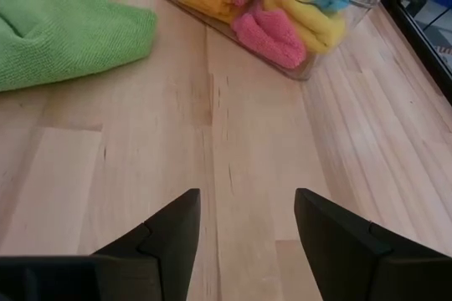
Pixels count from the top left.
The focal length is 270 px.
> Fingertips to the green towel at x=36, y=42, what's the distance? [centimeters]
19.9
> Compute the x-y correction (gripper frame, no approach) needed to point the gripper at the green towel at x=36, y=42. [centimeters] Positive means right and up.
[-14.9, 6.2]
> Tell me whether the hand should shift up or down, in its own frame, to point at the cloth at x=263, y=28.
up
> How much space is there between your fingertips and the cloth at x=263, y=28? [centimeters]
26.6
